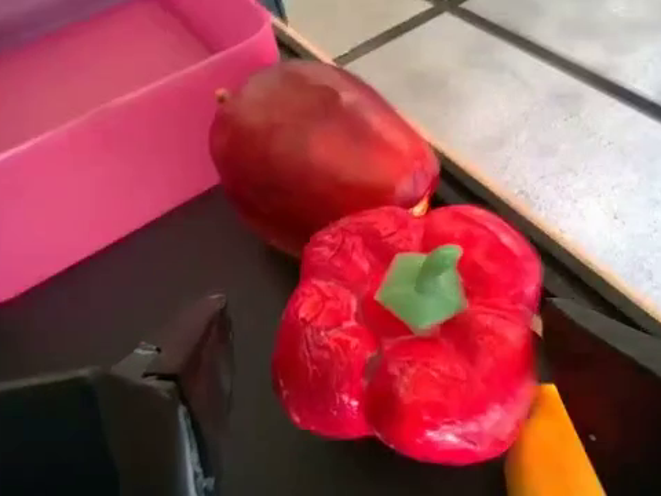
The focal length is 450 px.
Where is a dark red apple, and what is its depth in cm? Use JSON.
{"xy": [318, 149], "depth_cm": 15.9}
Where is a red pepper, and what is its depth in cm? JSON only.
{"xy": [411, 329], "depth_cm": 10.4}
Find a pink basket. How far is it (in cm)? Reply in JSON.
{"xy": [88, 207], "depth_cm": 19.6}
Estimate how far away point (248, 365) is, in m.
0.175
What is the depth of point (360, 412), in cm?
10.3
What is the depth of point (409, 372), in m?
0.097
